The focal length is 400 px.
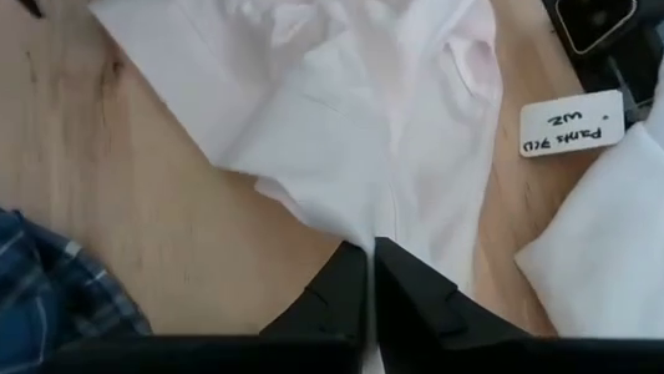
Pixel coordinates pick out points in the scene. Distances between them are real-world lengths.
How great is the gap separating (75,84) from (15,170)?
5.7 centimetres

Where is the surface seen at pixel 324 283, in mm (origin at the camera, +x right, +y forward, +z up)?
(-1, 76, -18)

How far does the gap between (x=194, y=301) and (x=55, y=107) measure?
0.446 feet

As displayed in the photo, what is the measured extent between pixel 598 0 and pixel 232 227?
9.50 inches

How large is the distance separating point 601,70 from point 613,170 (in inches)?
3.66

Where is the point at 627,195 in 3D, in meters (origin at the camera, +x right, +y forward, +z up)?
(0.132, 0.182, -0.004)

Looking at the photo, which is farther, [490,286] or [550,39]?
[550,39]

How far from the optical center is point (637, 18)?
218 mm

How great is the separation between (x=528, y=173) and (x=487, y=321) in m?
0.19

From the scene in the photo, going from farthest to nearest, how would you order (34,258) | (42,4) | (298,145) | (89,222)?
(42,4), (89,222), (34,258), (298,145)

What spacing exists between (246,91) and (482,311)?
0.571ft

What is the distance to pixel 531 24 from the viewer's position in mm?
268

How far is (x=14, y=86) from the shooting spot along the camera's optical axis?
0.22 m

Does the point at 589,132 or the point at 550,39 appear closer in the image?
the point at 589,132

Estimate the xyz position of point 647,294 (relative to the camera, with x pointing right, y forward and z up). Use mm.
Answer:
(130, 168, -45)

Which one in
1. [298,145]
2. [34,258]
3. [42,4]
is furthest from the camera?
[42,4]

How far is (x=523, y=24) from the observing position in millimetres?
268

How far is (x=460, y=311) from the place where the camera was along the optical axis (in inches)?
2.57

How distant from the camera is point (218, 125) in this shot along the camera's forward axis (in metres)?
0.21

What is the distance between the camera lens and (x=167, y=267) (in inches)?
7.83

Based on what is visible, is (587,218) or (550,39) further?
(550,39)

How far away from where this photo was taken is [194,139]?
0.21m

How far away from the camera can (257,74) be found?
0.21 m
